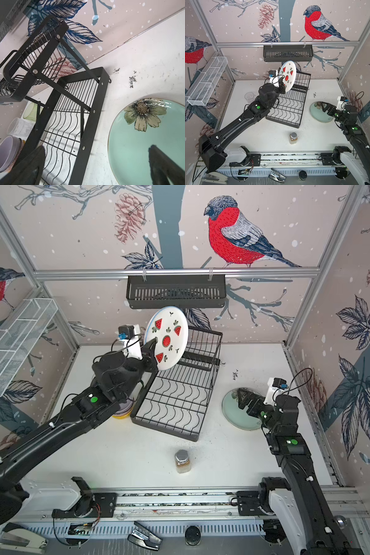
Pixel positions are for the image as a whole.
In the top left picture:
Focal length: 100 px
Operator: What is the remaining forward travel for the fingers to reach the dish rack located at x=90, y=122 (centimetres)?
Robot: 17
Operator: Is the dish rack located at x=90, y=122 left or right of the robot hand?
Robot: left
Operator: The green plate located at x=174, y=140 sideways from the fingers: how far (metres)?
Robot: 0.16 right
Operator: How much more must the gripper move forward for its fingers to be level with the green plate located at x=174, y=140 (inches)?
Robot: 3
